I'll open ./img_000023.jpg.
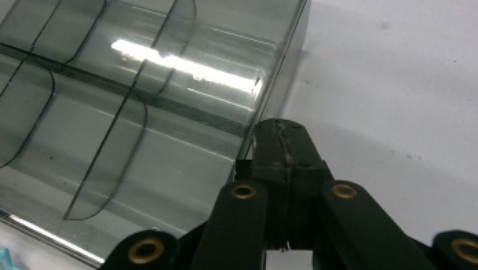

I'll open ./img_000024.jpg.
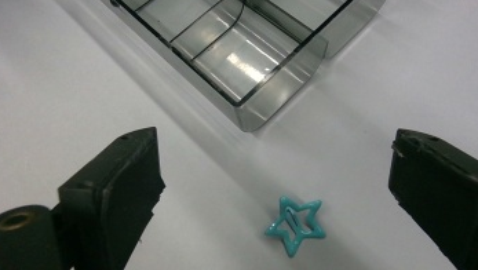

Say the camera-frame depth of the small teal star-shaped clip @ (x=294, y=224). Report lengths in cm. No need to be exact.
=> Roughly 14 centimeters from the viewpoint.
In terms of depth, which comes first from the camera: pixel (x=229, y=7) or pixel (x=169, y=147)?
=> Pixel (x=169, y=147) is in front.
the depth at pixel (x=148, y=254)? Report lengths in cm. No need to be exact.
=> The camera is 15 centimeters from pixel (x=148, y=254).
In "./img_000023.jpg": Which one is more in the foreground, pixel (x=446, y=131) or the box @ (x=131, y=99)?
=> Pixel (x=446, y=131) is closer.
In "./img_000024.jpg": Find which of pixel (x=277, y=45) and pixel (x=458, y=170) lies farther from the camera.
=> My answer is pixel (x=277, y=45).
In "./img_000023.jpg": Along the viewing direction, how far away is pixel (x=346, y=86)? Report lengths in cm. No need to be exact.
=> Pixel (x=346, y=86) sits about 15 centimeters away.
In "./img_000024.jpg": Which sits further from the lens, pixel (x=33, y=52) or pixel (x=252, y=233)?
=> Pixel (x=33, y=52) is the more distant one.
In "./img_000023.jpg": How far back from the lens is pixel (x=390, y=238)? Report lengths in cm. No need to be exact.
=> It's 6 centimeters away.
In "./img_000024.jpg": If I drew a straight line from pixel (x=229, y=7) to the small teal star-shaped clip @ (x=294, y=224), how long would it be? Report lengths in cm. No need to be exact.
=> Best guess: 14 centimeters.
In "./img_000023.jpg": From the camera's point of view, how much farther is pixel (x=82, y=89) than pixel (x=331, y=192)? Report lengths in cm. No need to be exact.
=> About 10 centimeters.
